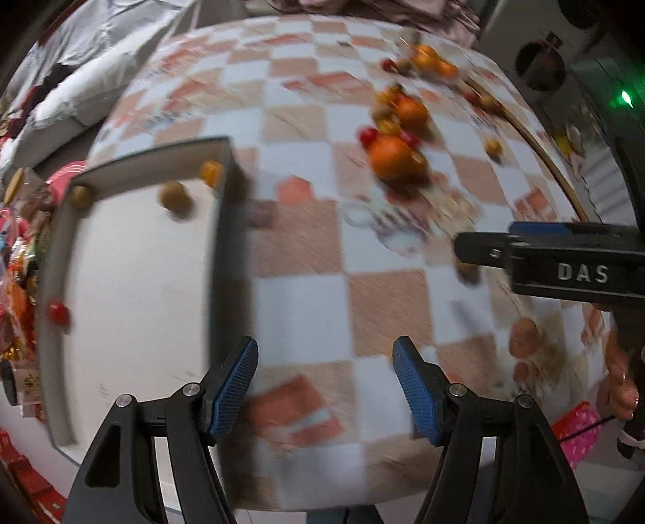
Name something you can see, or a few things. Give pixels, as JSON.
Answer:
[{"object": "grey-rimmed white tray", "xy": [226, 210]}, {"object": "red fruit", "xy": [57, 313]}, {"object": "sofa", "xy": [81, 89]}]

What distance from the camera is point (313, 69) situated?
0.797 ft

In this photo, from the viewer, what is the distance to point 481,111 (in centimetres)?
25.9

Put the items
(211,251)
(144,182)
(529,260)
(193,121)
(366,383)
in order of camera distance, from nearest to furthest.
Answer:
(529,260) < (211,251) < (366,383) < (144,182) < (193,121)

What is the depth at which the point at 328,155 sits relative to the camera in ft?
0.677

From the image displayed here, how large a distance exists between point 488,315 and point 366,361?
0.118 metres

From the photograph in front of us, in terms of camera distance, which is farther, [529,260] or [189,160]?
[189,160]

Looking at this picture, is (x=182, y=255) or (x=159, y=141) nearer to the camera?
(x=182, y=255)

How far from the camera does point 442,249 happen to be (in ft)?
0.635

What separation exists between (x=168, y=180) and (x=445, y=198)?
26.0 cm

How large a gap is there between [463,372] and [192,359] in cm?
20.8

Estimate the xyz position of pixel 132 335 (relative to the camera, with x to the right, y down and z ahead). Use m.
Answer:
(-0.150, 0.047, 0.147)

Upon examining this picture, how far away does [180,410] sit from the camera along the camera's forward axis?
0.198 feet

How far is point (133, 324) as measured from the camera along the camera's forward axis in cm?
15.0

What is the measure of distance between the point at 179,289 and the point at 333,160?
167mm

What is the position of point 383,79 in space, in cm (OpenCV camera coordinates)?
(7.7, -26.0, 24.8)

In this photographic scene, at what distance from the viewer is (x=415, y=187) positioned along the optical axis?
206 millimetres

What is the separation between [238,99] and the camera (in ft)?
0.720
